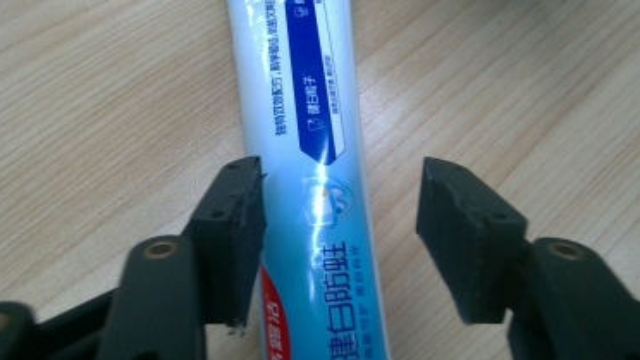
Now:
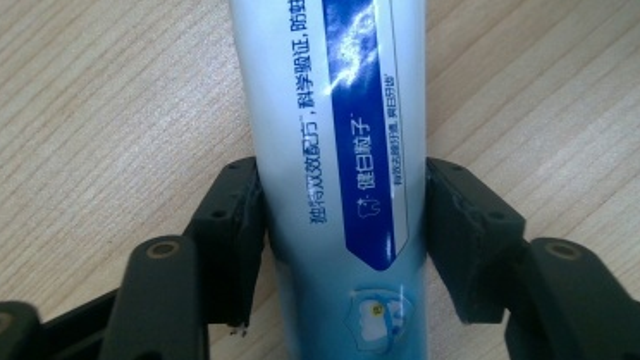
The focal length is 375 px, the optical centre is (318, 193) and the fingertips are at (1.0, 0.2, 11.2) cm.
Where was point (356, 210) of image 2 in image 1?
[307, 126]
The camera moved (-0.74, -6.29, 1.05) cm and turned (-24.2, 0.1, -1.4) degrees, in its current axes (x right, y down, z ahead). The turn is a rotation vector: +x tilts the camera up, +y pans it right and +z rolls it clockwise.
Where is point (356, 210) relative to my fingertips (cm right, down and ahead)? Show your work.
Same point in image 1: (307, 126)
Lens distortion: small
Corrected for the turn = (307, 126) rotated by (24.2, -0.1, 1.4) degrees = (308, -63)
Parallax in y = -63 - 210 = -273 px
Pixels from centre = -63 - 193 = -256 px
Depth = (focal length * move down - pixels from centre * move ahead) / parallax = (375 * (-6.29) - (-256) * 1.05) / (-273) = (-2358.75 - (-268.8)) / (-273) = -2089.95 / (-273) = 7.7 cm
Right of the camera = (x - centre x) * depth / focal length = (356 - 318) * 7.7 / 375 = 0.8 cm
Down from the camera = (y - centre y) * depth / focal length = (210 - 193) * 7.7 / 375 = 0.3 cm
Offset = (right, down, depth) - fingertips = (0.8, 0.3, 7.7) - (1.0, 0.2, 11.2) = (-0.2, 0.1, -3.5) cm
If I closed now, would that point be between the fingertips? maybe
